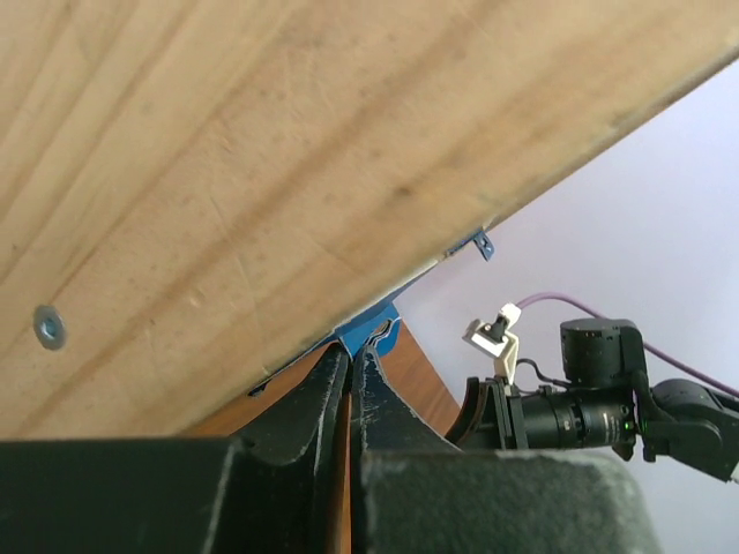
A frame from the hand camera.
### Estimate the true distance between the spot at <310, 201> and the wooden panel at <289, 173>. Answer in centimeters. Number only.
0.5

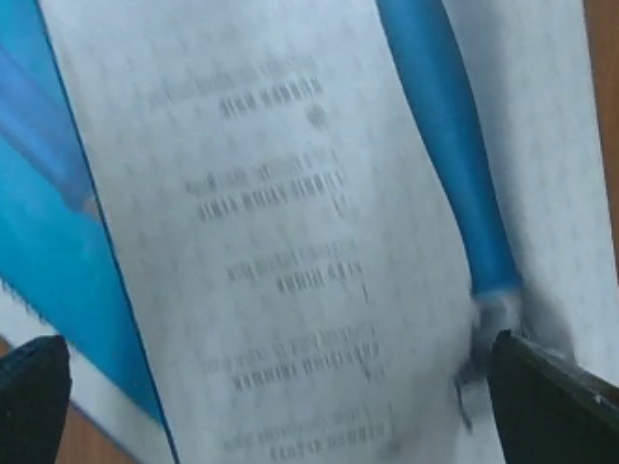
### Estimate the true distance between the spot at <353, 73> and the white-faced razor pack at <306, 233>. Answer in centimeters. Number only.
3.5

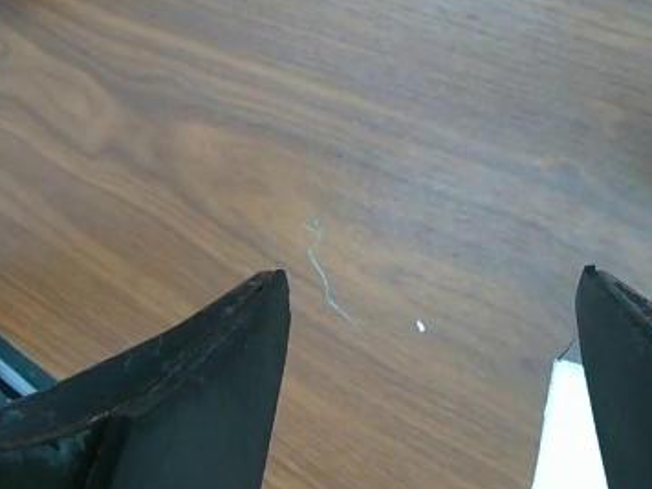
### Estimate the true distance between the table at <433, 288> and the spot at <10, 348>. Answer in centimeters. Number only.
33.1

